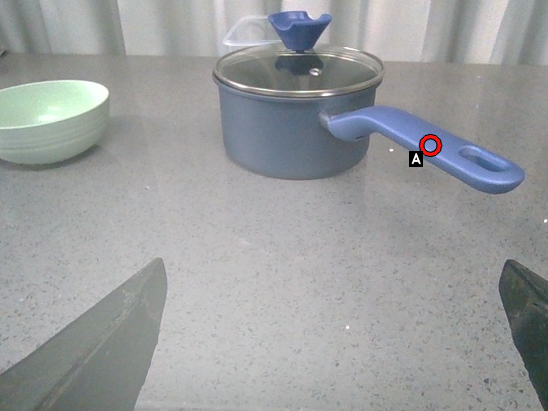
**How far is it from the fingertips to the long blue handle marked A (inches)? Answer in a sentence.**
From the fingertips, the distance to the long blue handle marked A comes to 6.9 inches.

